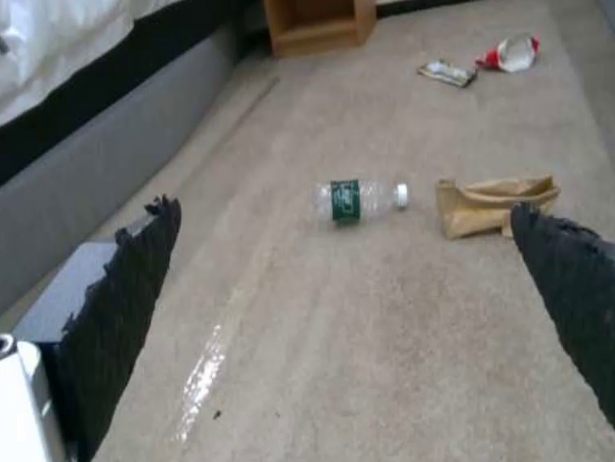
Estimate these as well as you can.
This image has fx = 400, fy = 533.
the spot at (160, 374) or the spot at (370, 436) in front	the spot at (370, 436)
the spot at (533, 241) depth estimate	11 cm
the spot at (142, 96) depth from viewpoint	111 cm
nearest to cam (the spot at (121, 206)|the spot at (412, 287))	the spot at (412, 287)
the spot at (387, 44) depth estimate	152 cm
